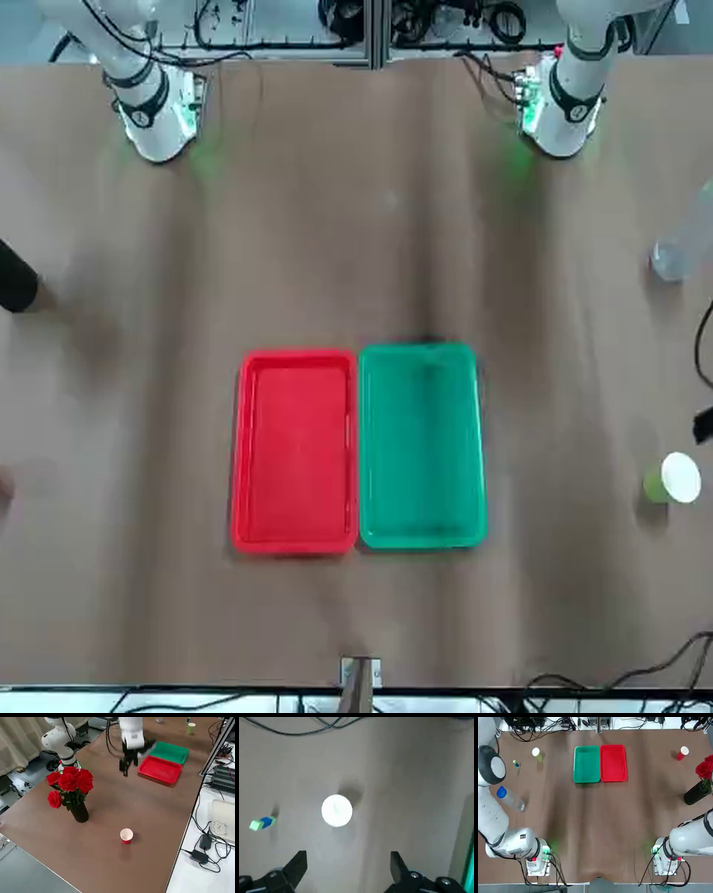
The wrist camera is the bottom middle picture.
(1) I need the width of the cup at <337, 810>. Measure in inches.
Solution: Roughly 2.9 in.
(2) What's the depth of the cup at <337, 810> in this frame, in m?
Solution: Roughly 0.338 m.
